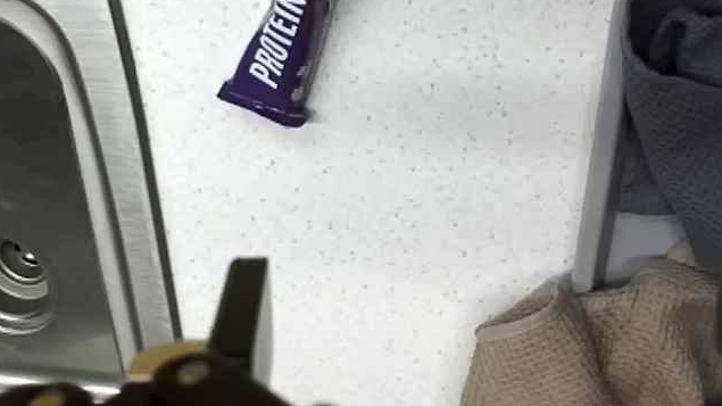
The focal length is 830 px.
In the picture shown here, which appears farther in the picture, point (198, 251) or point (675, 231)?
point (198, 251)

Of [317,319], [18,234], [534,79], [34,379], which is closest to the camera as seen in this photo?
[534,79]

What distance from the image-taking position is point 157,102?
0.473 m

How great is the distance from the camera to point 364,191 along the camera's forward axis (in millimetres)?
481

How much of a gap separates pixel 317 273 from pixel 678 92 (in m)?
0.238

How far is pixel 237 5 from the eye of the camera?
43.7 centimetres

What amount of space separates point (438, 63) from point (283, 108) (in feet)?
0.280

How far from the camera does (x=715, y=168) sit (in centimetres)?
40.0

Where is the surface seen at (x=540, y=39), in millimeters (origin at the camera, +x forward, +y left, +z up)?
(421, -91, 83)

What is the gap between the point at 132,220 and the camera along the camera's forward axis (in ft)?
1.694

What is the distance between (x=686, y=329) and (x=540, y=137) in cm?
13.0

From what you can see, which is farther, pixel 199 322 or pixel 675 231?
pixel 199 322

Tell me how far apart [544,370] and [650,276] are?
0.076 meters

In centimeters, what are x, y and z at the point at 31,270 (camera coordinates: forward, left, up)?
(74.3, 29.8, -6.1)

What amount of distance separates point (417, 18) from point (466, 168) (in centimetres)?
9.0

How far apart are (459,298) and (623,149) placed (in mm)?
138

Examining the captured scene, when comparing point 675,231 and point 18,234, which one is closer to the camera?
point 675,231

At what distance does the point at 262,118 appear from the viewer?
46.8 centimetres

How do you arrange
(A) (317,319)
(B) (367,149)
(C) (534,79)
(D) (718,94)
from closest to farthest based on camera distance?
(D) (718,94), (C) (534,79), (B) (367,149), (A) (317,319)

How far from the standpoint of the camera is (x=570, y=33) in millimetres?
418

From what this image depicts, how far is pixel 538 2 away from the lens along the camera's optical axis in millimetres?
412

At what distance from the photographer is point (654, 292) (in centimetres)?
44.3

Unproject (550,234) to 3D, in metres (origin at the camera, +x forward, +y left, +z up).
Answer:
(0.476, -0.108, -0.018)
